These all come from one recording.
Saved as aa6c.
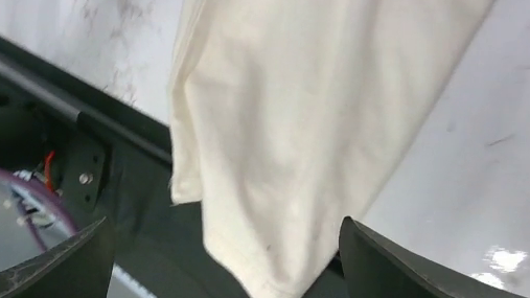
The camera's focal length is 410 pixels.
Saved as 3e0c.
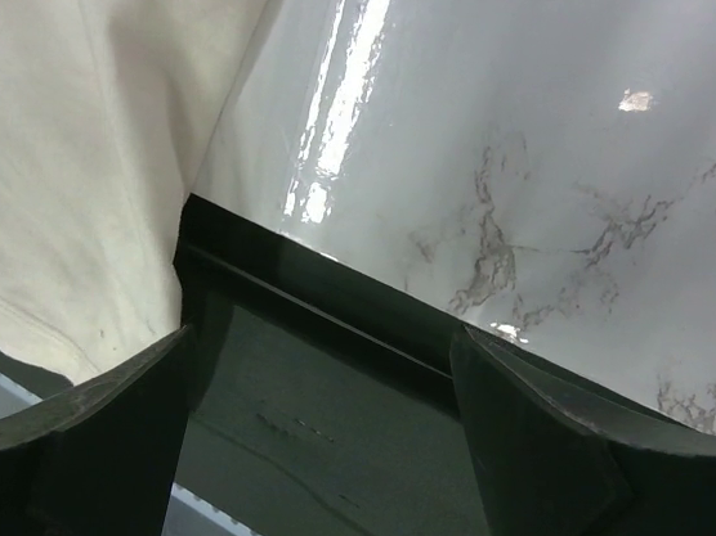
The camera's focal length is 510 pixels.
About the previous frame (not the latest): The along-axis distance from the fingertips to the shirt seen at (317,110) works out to 11.1 cm.
